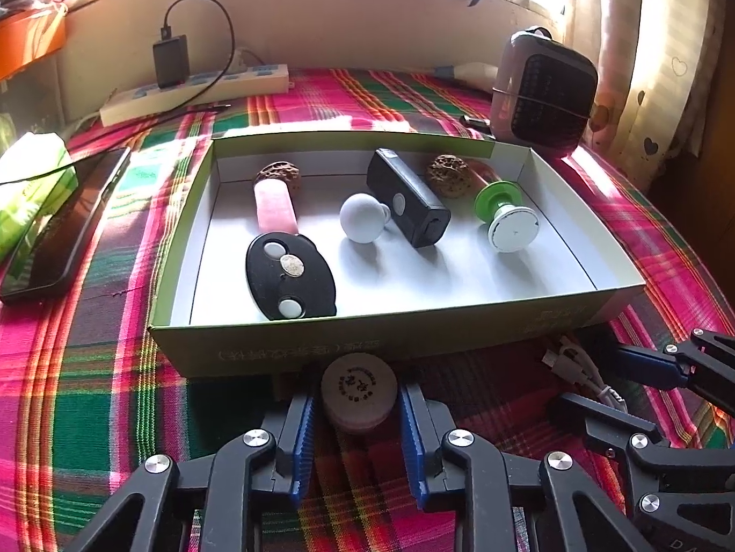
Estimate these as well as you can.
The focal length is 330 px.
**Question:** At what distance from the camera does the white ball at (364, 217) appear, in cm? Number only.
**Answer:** 16.4

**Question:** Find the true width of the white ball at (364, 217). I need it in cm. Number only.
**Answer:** 2.4

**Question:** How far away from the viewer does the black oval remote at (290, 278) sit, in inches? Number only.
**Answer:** 5.2

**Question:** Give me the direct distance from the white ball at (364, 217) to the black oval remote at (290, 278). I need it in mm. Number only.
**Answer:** 54

